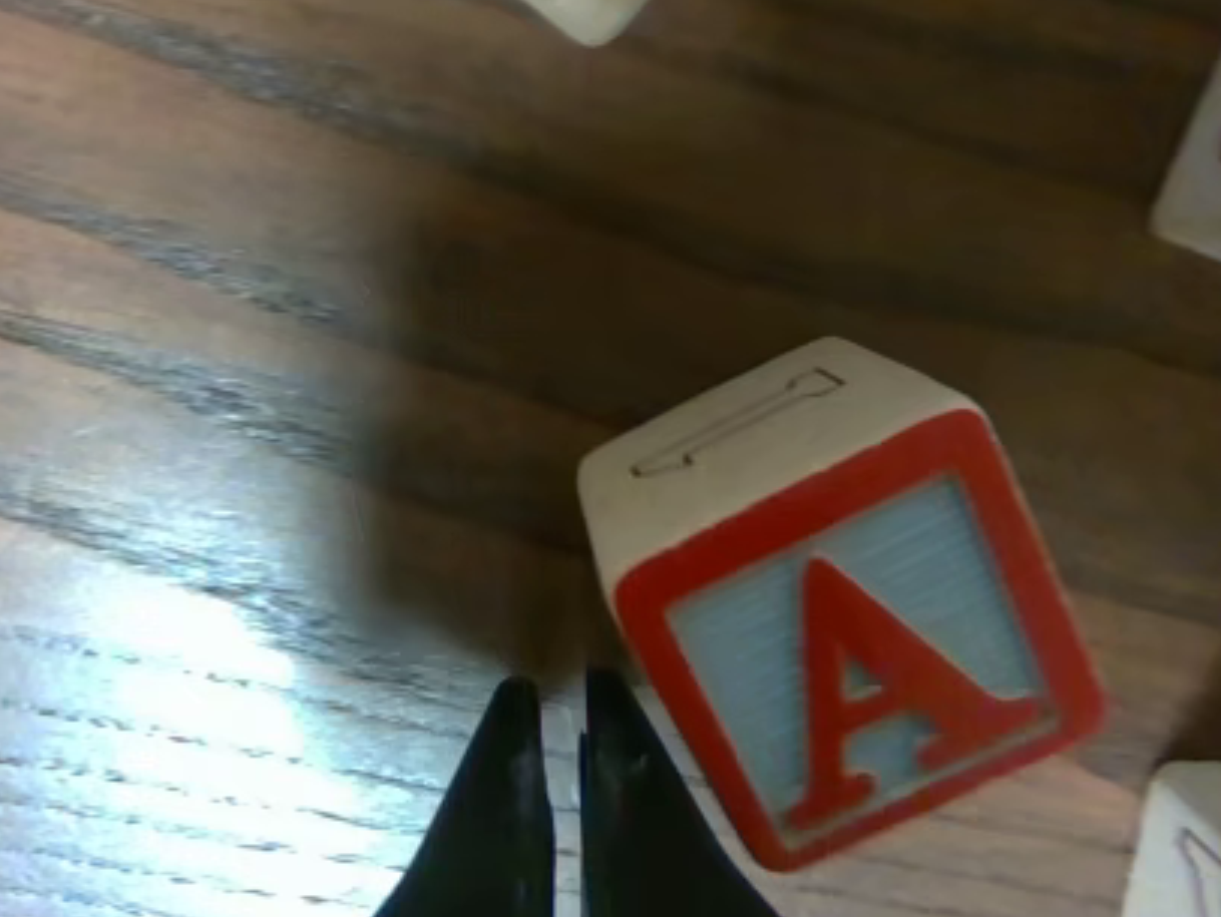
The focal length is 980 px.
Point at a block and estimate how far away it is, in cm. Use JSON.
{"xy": [834, 599], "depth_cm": 7.0}
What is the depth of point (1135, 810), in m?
0.109
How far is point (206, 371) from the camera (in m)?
0.095
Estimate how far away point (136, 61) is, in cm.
8.9
